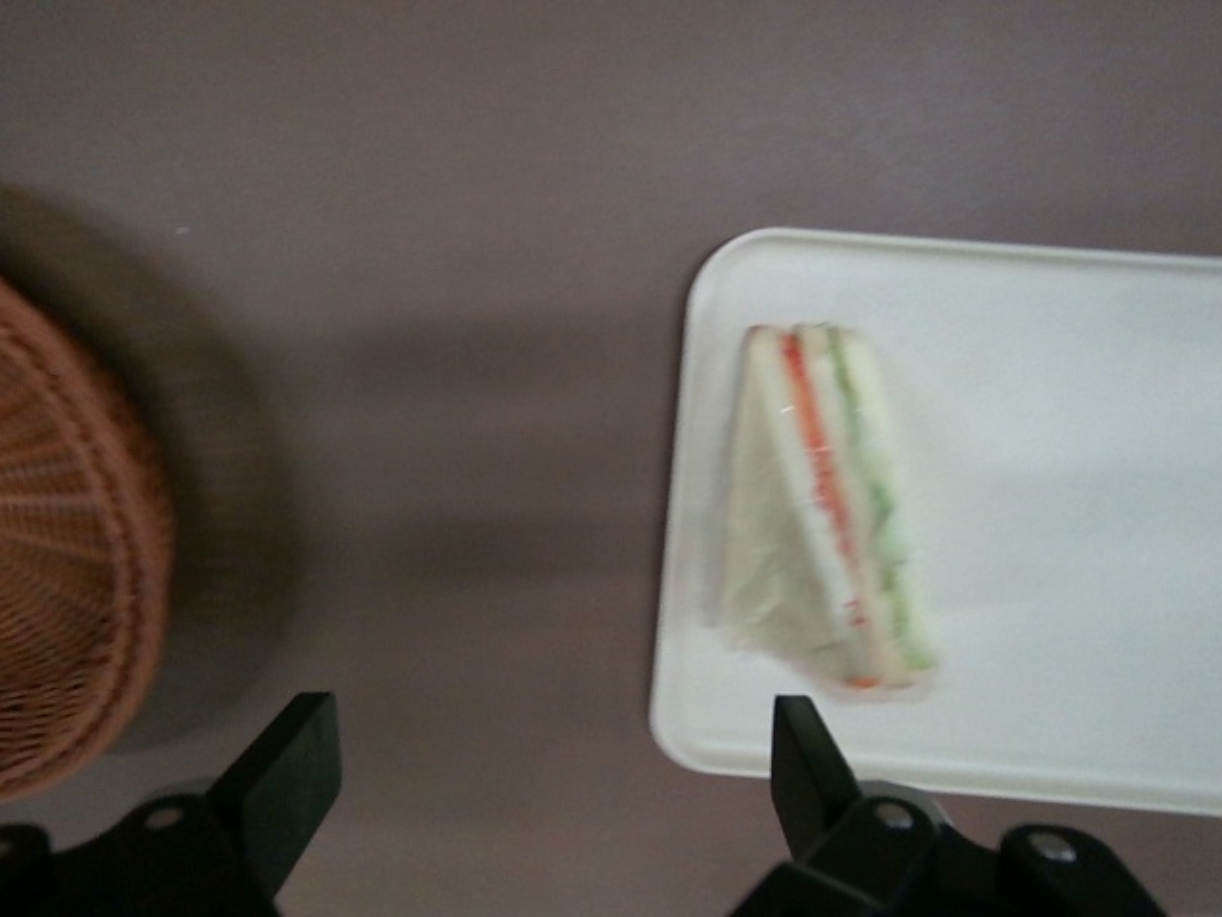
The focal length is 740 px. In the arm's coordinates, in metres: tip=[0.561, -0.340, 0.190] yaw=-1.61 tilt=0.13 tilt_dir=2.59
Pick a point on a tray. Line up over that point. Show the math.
Tray: at (1070, 383)
Spot straight below the gripper: (612, 470)
Error right in the image ≈ 0.201 m
Error up in the image ≈ 0.041 m
Image right, in the arm's axes = (cos(yaw), sin(yaw)) = (cos(-1.61), sin(-1.61)) = (-0.039, -0.999)
Image up, in the arm's axes = (-sin(yaw), cos(yaw)) = (0.999, -0.039)
Move = error right * image right + error up * image up = 0.201 * (-0.039, -0.999) + 0.041 * (0.999, -0.039) = (0.033, -0.202) m
Goal = tip + move = (0.561, -0.340) + (0.033, -0.202) = (0.594, -0.542) m
Distance to move = sqrt(0.033^2 + (-0.202)^2) = 0.205 m
Lined up before the move (within 0.02 m)? 0.205 >= 0.02, so no
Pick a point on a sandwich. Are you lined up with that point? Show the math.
Sandwich: at (823, 505)
Spot straight below the gripper: (612, 470)
Error right in the image ≈ 0.096 m
Error up in the image ≈ -0.012 m
Image right, in the arm's axes = (cos(yaw), sin(yaw)) = (cos(-1.61), sin(-1.61)) = (-0.039, -0.999)
Image up, in the arm's axes = (-sin(yaw), cos(yaw)) = (0.999, -0.039)
Move = error right * image right + error up * image up = 0.096 * (-0.039, -0.999) + (-0.012) * (0.999, -0.039) = (-0.016, -0.095) m
Goal = tip + move = (0.561, -0.340) + (-0.016, -0.095) = (0.545, -0.435) m
Distance to move = sqrt((-0.016)^2 + (-0.095)^2) = 0.096 m
Lined up (within 0.02 m)? 0.096 >= 0.02, so no
